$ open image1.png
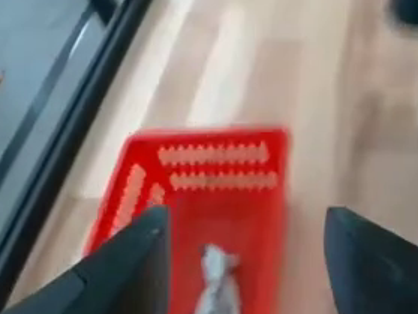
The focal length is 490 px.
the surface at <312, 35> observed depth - 40.8 centimetres
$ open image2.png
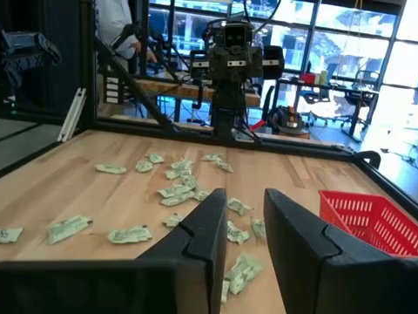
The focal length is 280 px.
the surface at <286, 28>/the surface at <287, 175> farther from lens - the surface at <286, 28>
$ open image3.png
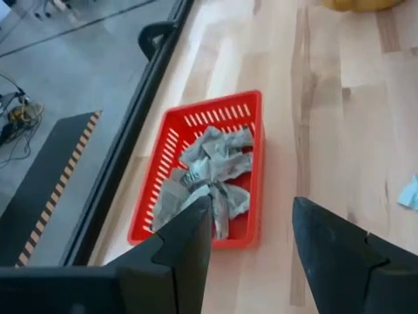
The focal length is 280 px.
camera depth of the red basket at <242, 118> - 29.7 centimetres
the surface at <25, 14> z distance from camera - 460.5 centimetres
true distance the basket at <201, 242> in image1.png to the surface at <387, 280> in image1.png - 25.2 centimetres
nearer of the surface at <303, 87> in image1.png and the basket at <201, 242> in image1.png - the basket at <201, 242> in image1.png
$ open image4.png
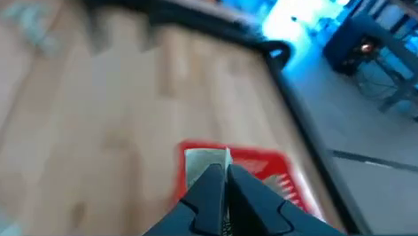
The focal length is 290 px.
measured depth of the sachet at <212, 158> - 11.1 centimetres
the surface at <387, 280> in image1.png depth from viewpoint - 7.7 centimetres
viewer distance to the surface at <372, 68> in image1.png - 36.5 centimetres
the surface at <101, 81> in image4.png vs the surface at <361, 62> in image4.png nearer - the surface at <101, 81> in image4.png
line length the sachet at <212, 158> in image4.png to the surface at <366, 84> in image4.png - 366.2 centimetres
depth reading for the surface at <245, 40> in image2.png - 54.4 centimetres
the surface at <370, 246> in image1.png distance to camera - 8.4 centimetres
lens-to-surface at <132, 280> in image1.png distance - 7.2 centimetres
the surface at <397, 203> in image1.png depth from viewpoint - 29.9 centimetres
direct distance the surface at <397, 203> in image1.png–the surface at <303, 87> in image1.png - 12.2 centimetres
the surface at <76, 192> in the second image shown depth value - 46.3 centimetres
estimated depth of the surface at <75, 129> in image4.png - 27.2 centimetres
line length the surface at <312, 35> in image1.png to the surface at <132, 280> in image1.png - 37.0 centimetres
